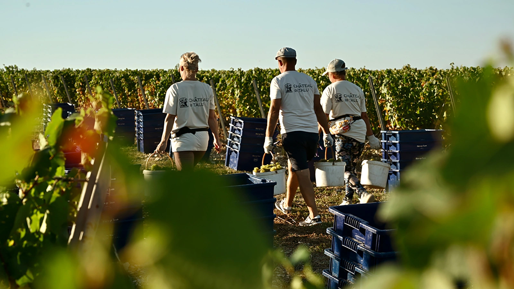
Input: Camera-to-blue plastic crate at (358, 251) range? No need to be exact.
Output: 4.5 meters.
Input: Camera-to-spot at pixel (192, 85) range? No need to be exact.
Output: 5.7 meters.
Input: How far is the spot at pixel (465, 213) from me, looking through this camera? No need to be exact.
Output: 2.4 meters.
